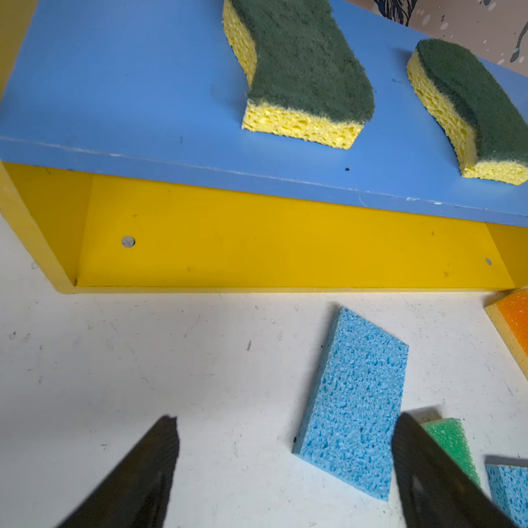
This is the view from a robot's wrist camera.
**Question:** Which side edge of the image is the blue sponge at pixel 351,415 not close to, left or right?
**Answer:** Left.

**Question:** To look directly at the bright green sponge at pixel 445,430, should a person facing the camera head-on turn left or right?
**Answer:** Left.

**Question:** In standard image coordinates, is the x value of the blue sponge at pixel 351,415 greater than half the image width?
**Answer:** Yes.

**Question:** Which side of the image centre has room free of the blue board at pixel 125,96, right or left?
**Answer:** Right.

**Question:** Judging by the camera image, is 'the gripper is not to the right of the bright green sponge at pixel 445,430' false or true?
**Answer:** True.

